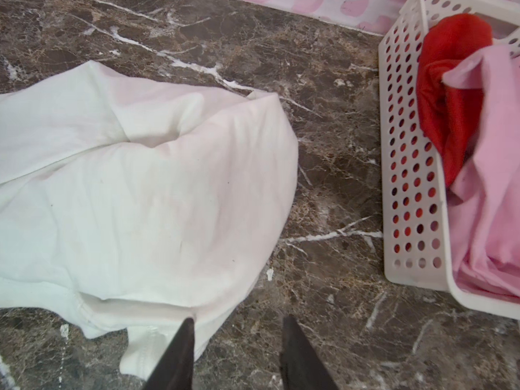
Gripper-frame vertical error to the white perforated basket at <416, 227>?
down: 1.7 inches
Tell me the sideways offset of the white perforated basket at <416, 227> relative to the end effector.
right: 6.7 inches
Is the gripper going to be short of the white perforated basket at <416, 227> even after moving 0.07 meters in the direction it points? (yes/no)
yes
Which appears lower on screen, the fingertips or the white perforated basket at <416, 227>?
the fingertips
